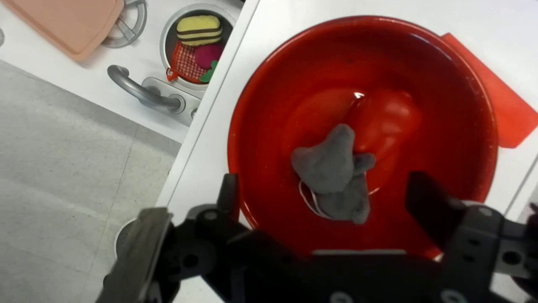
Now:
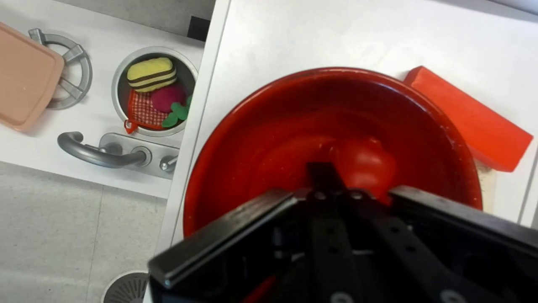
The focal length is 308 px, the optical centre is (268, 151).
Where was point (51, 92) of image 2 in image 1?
[107, 30]
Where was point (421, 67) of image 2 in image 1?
[448, 34]
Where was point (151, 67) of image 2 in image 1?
[200, 22]
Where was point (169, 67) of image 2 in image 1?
[216, 25]
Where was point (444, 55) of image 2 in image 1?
[475, 31]
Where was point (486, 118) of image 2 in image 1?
[501, 94]
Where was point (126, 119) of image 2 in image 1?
[168, 67]
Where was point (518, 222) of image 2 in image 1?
[513, 201]
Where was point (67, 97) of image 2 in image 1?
[121, 37]
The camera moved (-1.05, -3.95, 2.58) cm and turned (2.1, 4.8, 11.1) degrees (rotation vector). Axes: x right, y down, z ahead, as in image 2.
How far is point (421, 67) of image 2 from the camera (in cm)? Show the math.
In image 1: (448, 34)
Lens distortion: small
Corrected for the turn = (448, 34) rotated by (-2.1, -4.8, -11.1) degrees = (390, 23)
Disparity in y = 23 − 67 = -44 px
Pixels from centre = 23 − 151 = -128 px
Depth = (focal length × move down − pixels from centre × move ahead) / disparity = (308 × (-3.95) − (-128) × 2.58) / (-44) = (-1216.6 − (-330.24)) / (-44) = -886.36 / (-44) = 20.1 cm
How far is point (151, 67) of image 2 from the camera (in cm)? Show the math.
In image 1: (200, 22)
Lens distortion: small
Corrected for the turn = (200, 22) rotated by (-2.1, -4.8, -11.1) degrees = (151, 50)
Disparity in y = 50 − 67 = -17 px
Pixels from centre = 50 − 151 = -101 px
Depth = (focal length × move down − pixels from centre × move ahead) / disparity = (308 × (-3.95) − (-101) × 2.58) / (-17) = (-1216.6 − (-260.58)) / (-17) = -956.02 / (-17) = 56.2 cm
